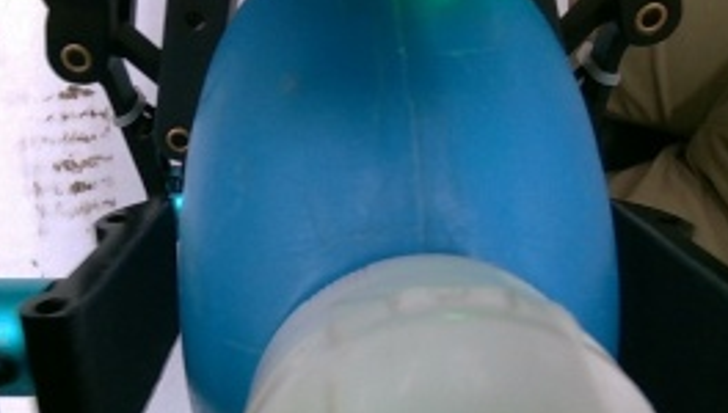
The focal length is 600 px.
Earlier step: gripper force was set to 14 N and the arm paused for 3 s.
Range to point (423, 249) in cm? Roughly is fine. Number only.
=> 7
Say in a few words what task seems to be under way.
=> Gripping or moving a container.
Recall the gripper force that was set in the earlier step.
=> The gripper force was set to 14 N.
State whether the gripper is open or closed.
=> The gripper is open wide, with its jaws on either side of the blue object.
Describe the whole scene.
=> A large, smooth blue object with a pale, rounded end fills the middle of the view, between the black parts of a gripper. To the left is a white surface with rows of dark smudges and a teal object at the edge. Tan, creased fabric shows on the right.
